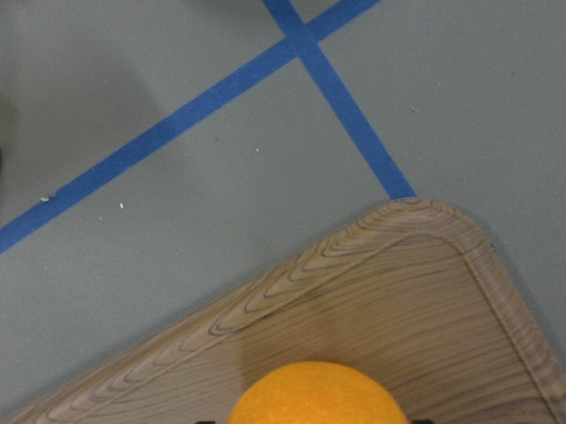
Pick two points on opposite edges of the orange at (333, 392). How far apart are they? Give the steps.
Physical span ≈ 5.2 cm
Opposite edges: (244, 392), (388, 392)
Span in pixels = 388 − 244 = 144 px
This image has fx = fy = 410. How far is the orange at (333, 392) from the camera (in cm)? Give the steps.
Distance from the camera = focal length × physical span / span in pixels = 410 × 5.2 / 144 = 14.8 cm
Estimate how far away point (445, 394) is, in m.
0.162
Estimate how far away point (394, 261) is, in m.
0.165
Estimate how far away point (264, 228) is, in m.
0.181
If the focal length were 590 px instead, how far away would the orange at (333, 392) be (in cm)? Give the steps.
Distance from the camera = focal length × physical span / span in pixels = 590 × 5.2 / 144 = 21.3 cm
